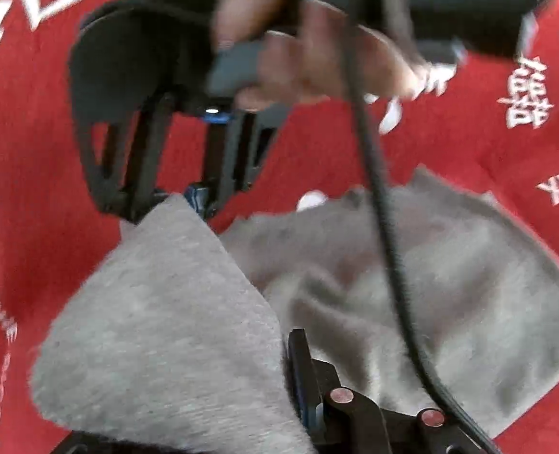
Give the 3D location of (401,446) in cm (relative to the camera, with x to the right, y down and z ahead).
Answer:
(3.4, 5.7, 5.8)

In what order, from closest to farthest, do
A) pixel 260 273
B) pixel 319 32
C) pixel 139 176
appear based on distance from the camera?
1. pixel 319 32
2. pixel 139 176
3. pixel 260 273

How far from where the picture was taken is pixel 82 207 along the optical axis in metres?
0.26

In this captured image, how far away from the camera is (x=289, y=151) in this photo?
0.30 metres

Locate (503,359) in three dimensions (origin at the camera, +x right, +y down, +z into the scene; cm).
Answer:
(17.4, 9.4, 16.1)

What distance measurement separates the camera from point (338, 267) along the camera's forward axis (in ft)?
0.82

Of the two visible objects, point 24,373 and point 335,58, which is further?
point 24,373

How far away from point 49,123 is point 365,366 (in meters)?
0.34

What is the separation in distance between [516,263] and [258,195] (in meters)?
0.27

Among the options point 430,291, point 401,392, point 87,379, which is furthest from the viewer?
point 430,291

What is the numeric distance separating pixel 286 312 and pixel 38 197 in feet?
0.89

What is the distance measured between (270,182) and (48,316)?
0.32 m

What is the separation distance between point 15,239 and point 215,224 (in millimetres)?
242

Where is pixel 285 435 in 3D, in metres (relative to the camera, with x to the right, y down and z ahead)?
(0.002, 0.051, 0.060)

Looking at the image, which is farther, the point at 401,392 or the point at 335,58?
the point at 401,392

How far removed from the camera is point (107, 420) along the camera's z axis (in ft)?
0.16

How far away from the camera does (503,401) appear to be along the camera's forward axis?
14.0 cm

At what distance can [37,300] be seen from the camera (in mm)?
276

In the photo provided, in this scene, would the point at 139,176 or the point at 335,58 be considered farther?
the point at 139,176

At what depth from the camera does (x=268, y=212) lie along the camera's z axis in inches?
13.04

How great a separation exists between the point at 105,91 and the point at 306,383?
0.379ft

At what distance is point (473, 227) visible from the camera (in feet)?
0.83

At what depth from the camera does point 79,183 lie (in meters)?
0.24
